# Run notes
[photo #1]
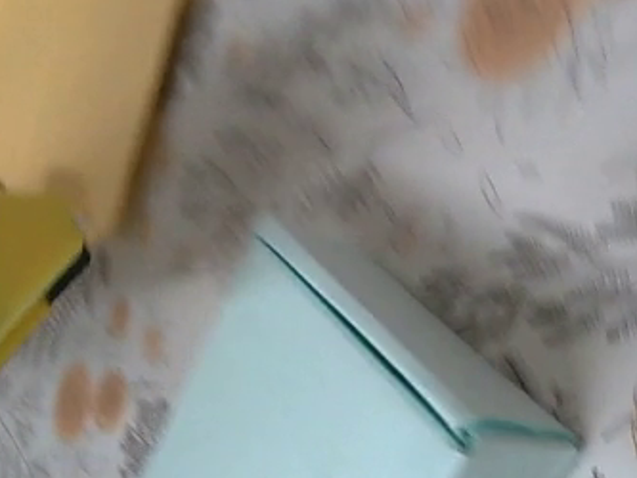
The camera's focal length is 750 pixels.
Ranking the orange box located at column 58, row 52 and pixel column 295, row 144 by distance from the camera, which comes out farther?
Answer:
orange box located at column 58, row 52
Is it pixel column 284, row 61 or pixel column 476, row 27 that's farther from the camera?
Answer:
pixel column 284, row 61
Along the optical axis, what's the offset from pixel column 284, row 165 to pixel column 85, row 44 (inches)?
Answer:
7.4
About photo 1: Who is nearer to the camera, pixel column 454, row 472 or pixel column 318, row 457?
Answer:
pixel column 454, row 472
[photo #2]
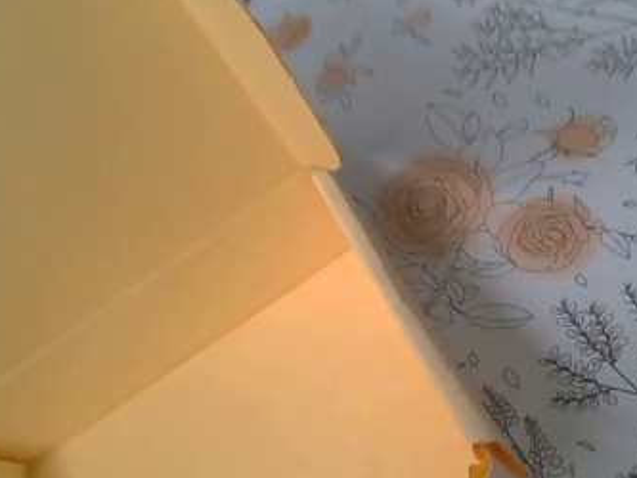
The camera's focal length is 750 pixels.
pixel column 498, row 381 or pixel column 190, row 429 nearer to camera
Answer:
pixel column 498, row 381
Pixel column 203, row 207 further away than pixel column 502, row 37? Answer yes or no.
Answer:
no
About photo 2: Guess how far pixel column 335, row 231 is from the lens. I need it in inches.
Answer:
9.8
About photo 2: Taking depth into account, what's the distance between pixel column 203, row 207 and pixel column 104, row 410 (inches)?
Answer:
3.4
